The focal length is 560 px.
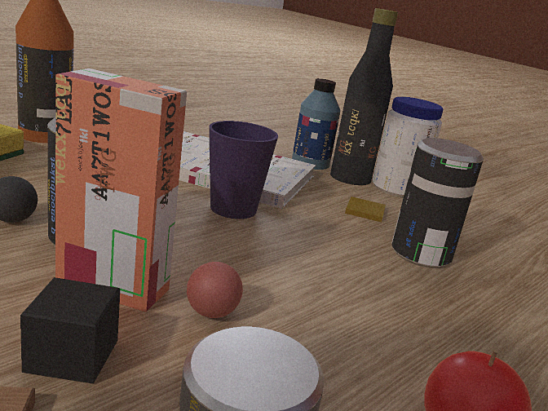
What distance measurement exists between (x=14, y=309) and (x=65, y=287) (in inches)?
2.82

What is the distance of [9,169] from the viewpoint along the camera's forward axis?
2.103 ft

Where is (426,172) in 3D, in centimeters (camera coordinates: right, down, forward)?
(14.9, -3.2, 53.5)

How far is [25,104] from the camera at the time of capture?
0.72 meters

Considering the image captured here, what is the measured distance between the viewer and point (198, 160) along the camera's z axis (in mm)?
716

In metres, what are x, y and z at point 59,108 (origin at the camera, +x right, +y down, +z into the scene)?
(-0.147, -0.066, 0.389)

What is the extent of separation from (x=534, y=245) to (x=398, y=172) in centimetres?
19.1

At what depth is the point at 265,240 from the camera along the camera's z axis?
569 millimetres

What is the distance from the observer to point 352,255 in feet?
1.86

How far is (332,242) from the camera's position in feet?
1.93

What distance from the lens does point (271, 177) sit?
0.70 meters

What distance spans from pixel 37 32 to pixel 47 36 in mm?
11

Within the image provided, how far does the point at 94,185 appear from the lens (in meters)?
0.40

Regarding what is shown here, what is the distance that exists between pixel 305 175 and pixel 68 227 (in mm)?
365

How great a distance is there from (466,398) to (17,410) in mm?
249

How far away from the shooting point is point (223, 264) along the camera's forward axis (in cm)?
42.6

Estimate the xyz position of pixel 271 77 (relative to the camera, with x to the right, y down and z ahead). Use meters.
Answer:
(-0.007, -0.332, 1.447)

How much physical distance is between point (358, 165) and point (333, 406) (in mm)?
446

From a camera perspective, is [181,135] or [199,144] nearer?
[181,135]
